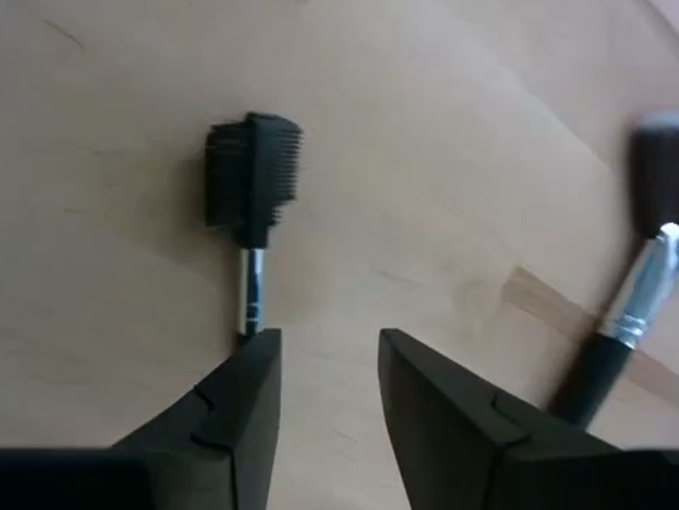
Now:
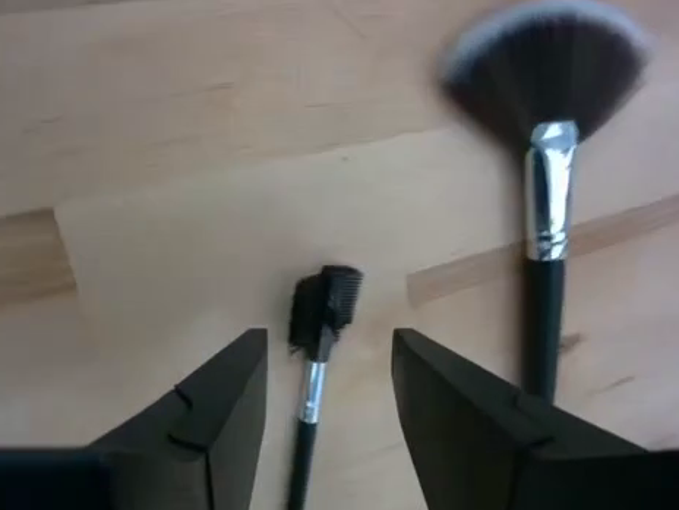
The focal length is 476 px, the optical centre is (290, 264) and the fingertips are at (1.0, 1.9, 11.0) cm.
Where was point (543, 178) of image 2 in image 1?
[656, 269]
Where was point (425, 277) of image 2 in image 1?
[525, 280]
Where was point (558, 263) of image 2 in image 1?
[624, 354]
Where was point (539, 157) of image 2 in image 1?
[662, 249]
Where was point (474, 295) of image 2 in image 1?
[543, 332]
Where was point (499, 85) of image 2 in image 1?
[661, 169]
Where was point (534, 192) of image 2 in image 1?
[637, 279]
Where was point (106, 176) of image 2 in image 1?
out of view
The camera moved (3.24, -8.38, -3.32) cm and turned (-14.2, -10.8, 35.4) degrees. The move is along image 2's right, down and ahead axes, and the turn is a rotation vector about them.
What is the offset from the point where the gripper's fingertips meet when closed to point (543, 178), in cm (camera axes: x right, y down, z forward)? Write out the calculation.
In image 1: (656, 269)
Lens distortion: small
With the camera's turn undone = (656, 269) rotated by (14.2, 10.8, -35.4) degrees = (739, -170)
Shift in y = -170 - 178 = -348 px
Pixels from centre = -170 - 264 = -434 px
Depth = (focal length · move down - pixels from centre · move ahead) / shift = (476 · (-8.38) - (-434) · (-3.32)) / (-348) = (-3988.88 - 1440.88) / (-348) = -5429.76 / (-348) = 15.6 cm
Right of the camera = (x - centre x) · depth / focal length = (543 - 290) · 15.6 / 476 = 8.3 cm
Down from the camera = (y - centre y) · depth / focal length = (178 - 264) · 15.6 / 476 = -2.8 cm
Offset = (right, down, depth) - fingertips = (8.3, -2.8, 15.6) - (1.0, 1.9, 11.0) = (7.3, -4.7, 4.6) cm
Between the fingers? no
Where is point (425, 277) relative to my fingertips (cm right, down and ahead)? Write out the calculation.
In image 1: (525, 280)
Lens distortion: small
With the camera's turn undone = (525, 280) rotated by (14.2, 10.8, -35.4) degrees = (583, -36)
Shift in y = -36 - 277 = -313 px
Pixels from centre = -36 - 264 = -300 px
Depth = (focal length · move down - pixels from centre · move ahead) / shift = (476 · (-8.38) - (-300) · (-3.32)) / (-313) = (-3988.88 - 996) / (-313) = -4984.88 / (-313) = 15.9 cm
Right of the camera = (x - centre x) · depth / focal length = (425 - 290) · 15.9 / 476 = 4.5 cm
Down from the camera = (y - centre y) · depth / focal length = (277 - 264) · 15.9 / 476 = 0.4 cm
Offset = (right, down, depth) - fingertips = (4.5, 0.4, 15.9) - (1.0, 1.9, 11.0) = (3.5, -1.5, 4.9) cm
Between the fingers? no
